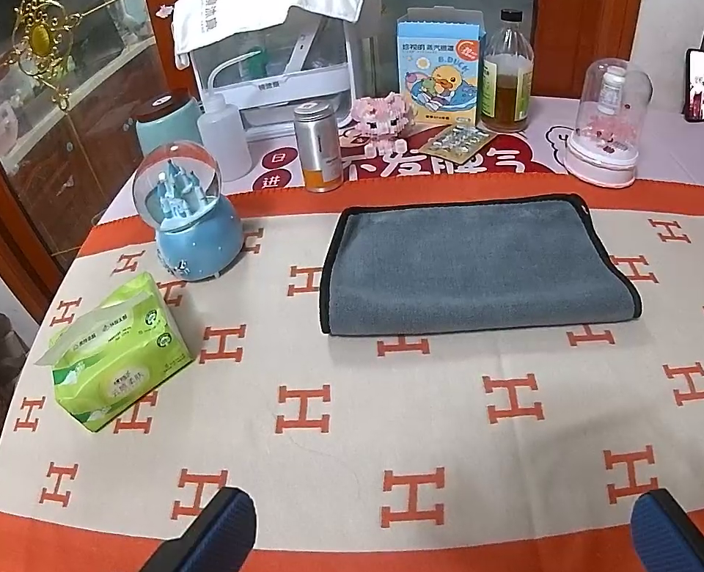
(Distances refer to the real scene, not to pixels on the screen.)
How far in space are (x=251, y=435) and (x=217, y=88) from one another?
529 millimetres

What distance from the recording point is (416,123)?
0.70m

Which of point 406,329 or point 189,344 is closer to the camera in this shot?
point 406,329

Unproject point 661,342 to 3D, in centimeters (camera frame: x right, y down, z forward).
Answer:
(29.2, 4.5, 35.4)

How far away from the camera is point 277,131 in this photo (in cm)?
73.2

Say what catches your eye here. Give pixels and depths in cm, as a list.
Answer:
- green tissue pack (112, 353): 36.8 cm
- grey towel (475, 268): 43.4 cm
- can (319, 147): 54.3 cm
- cloth (515, 419): 32.9 cm
- blue snow globe (189, 221): 45.7 cm

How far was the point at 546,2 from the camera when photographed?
0.65m

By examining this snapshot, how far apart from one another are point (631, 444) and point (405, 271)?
26.4 cm

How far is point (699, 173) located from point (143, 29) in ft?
7.94

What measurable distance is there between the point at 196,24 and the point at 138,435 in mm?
558

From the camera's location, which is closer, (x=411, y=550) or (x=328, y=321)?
(x=411, y=550)

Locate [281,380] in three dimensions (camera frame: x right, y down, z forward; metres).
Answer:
(-0.063, 0.081, 0.390)

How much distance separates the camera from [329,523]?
0.972 feet

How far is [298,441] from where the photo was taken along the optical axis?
34.7 centimetres

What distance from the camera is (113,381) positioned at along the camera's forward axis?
36.5 cm

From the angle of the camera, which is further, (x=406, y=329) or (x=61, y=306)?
(x=61, y=306)

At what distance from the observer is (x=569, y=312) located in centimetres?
37.3

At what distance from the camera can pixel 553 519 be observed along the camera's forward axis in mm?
267
